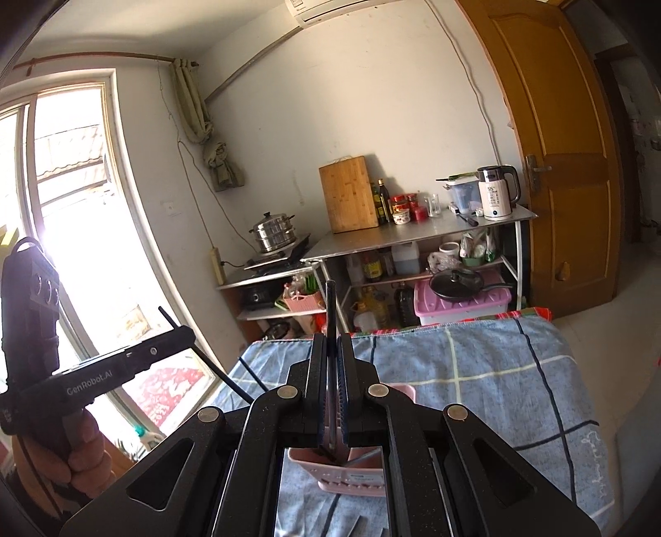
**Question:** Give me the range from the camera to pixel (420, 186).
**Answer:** It's roughly 140 cm from the lens.

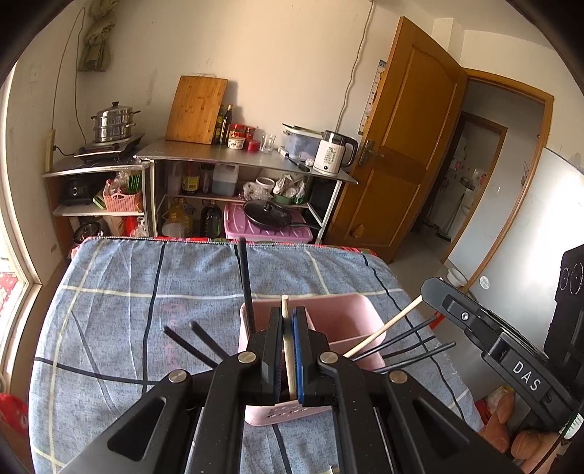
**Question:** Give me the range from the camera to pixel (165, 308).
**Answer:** It's roughly 32 cm from the lens.

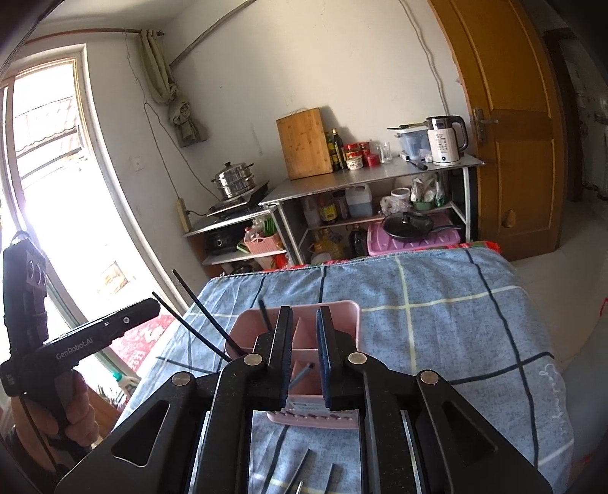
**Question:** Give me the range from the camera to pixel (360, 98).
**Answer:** It's roughly 120 cm from the lens.

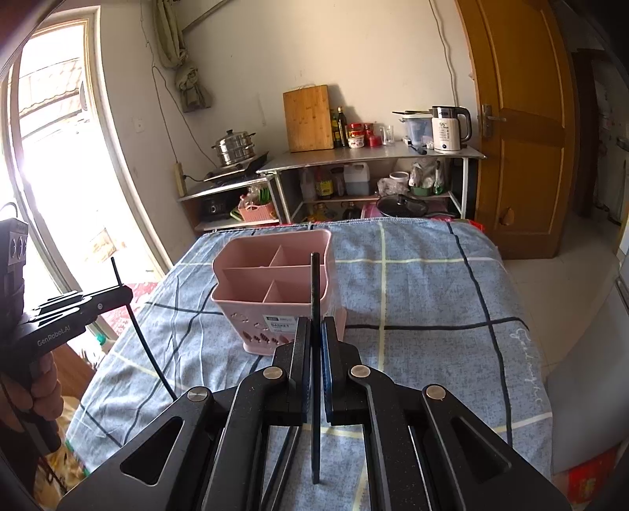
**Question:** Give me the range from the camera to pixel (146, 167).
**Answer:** It's roughly 116 cm from the lens.

